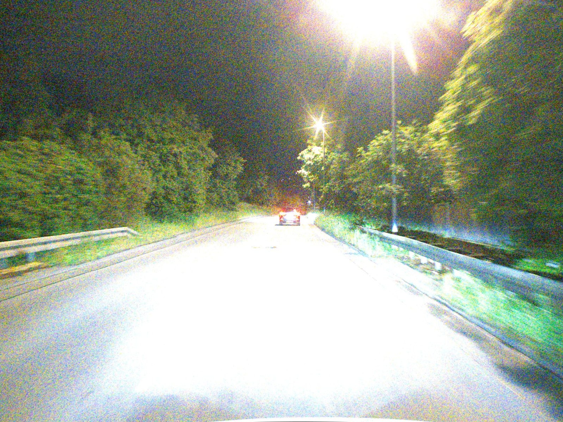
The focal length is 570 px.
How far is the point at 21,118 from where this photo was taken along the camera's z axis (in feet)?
68.1

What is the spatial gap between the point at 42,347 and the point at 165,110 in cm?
2631

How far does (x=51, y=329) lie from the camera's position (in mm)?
7001

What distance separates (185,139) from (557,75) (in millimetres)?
26899

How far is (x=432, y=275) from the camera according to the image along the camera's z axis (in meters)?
11.8

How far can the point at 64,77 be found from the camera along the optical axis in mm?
67153

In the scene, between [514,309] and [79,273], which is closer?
[514,309]

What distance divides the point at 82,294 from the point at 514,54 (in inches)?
298

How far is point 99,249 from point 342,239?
40.9 feet

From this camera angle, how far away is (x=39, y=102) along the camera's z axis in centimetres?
2222

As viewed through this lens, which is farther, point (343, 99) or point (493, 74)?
point (343, 99)

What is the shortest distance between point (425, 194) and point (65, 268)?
10.1m

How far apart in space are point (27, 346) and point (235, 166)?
154ft

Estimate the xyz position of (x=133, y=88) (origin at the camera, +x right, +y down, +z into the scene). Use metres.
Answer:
(-9.91, -7.88, 38.47)

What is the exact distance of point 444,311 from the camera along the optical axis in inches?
330

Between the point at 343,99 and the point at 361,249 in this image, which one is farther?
the point at 343,99

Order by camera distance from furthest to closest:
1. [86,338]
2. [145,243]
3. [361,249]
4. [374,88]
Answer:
[374,88]
[145,243]
[361,249]
[86,338]

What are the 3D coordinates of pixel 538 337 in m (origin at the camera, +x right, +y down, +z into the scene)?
(2.76, 1.29, 6.01)

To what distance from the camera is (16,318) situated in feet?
25.2

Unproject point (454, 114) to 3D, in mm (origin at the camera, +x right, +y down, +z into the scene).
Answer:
(2383, -1262, 7743)

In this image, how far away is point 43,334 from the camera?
22.3 ft

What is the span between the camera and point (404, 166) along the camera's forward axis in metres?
17.0

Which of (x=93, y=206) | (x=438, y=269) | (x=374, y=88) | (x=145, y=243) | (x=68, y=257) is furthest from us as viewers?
(x=374, y=88)
